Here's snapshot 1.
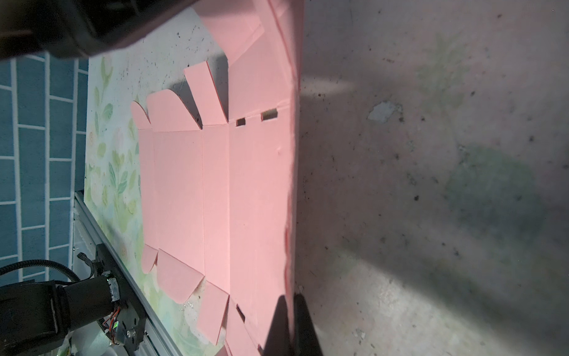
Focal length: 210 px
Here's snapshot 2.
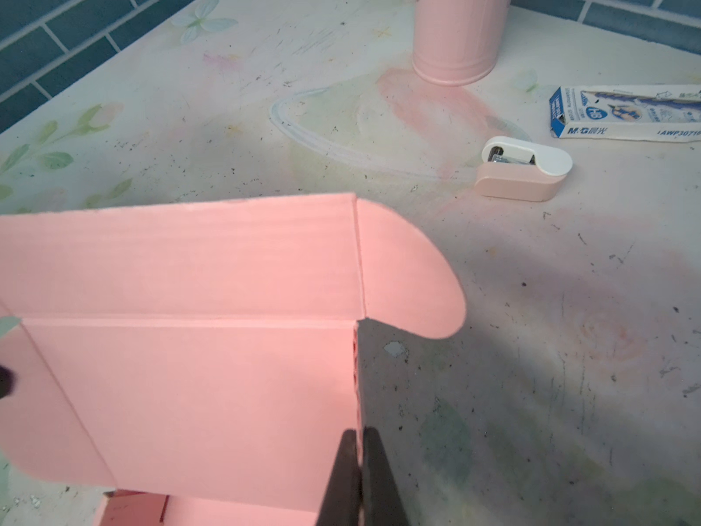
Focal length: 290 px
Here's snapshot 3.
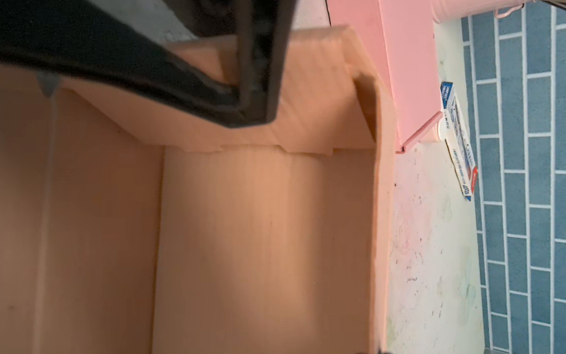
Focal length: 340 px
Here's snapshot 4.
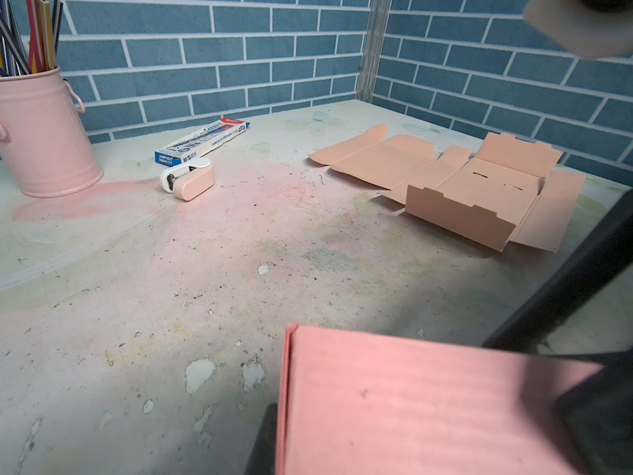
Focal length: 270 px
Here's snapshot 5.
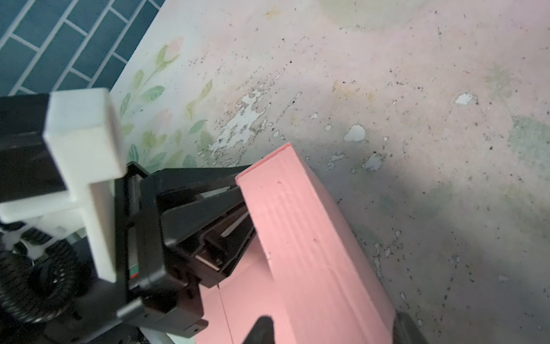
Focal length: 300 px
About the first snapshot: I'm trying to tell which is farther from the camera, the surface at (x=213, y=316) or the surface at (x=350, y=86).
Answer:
The surface at (x=213, y=316).
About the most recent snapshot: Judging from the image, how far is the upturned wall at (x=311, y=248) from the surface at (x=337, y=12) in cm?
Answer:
30.2 centimetres.
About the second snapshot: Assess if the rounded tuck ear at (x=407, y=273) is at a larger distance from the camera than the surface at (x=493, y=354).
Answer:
No.
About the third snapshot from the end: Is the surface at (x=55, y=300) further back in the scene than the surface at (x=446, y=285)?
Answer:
No.
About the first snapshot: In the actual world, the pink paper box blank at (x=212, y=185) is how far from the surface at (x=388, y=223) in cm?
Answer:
14.5 centimetres.
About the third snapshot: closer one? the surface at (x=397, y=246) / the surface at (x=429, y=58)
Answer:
The surface at (x=429, y=58).
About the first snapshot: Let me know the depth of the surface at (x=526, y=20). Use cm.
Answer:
8.7 centimetres.
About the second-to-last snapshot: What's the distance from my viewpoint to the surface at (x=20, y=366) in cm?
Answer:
15.0 centimetres.
